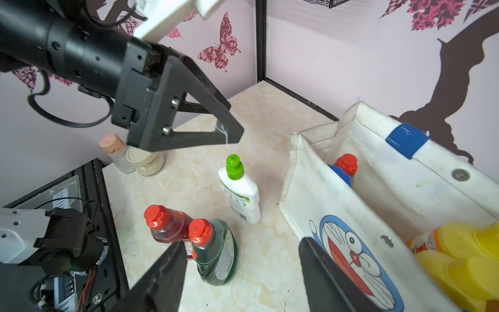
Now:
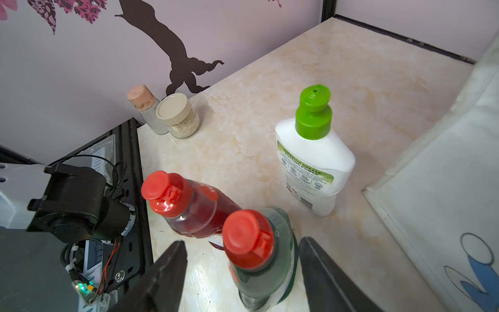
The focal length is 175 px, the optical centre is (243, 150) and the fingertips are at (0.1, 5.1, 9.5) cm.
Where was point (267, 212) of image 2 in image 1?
[212, 221]
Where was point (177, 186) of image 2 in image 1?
[163, 212]
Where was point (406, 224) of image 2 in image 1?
[298, 222]
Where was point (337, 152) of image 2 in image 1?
[248, 185]
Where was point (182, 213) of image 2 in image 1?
[164, 228]
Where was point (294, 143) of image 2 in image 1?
[227, 181]
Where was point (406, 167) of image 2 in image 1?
[289, 188]
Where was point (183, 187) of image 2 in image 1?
[166, 212]
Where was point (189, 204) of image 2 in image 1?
[168, 222]
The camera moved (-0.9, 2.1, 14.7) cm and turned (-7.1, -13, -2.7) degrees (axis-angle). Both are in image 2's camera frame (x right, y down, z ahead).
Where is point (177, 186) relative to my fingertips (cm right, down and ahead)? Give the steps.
Same point in image 1: (163, 212)
Lens distortion: small
Corrected for the turn = (163, 212) rotated by (7.1, 13, 2.7) degrees = (207, 182)
Disparity in x = 207 - 177 = 30 px
Pixels from centre = 207 - 243 = -36 px
Depth = (focal length * move right - pixels from centre * move ahead) / disparity = (175 * (-0.9) - (-36) * 14.7) / 30 = (-157.5 - (-529.2)) / 30 = 371.7 / 30 = 12.4 cm
Right of the camera ~ -4.7 cm
Down from the camera ~ 2.4 cm
From the fingertips = (right, down, depth) - fingertips = (-4.7, 2.4, 12.4) - (0.1, 5.1, 9.5) = (-4.8, -2.7, 2.9) cm
Between the fingers? no
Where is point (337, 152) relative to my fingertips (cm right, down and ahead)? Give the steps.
Same point in image 1: (248, 185)
Lens distortion: small
Corrected for the turn = (248, 185) rotated by (7.1, 13, 2.7) degrees = (287, 165)
Disparity in x = 287 - 337 = -50 px
Pixels from centre = 287 - 243 = 44 px
Depth = (focal length * move right - pixels from centre * move ahead) / disparity = (175 * (-0.9) - 44 * 14.7) / (-50) = (-157.5 - 646.8) / (-50) = -804.3 / (-50) = 16.1 cm
Right of the camera = (x - centre x) * depth / focal length = (337 - 243) * 16.1 / 175 = 8.6 cm
Down from the camera = (y - centre y) * depth / focal length = (152 - 150) * 16.1 / 175 = 0.2 cm
From the fingertips = (right, down, depth) - fingertips = (8.6, 0.2, 16.1) - (0.1, 5.1, 9.5) = (8.5, -4.9, 6.6) cm
Between the fingers? no
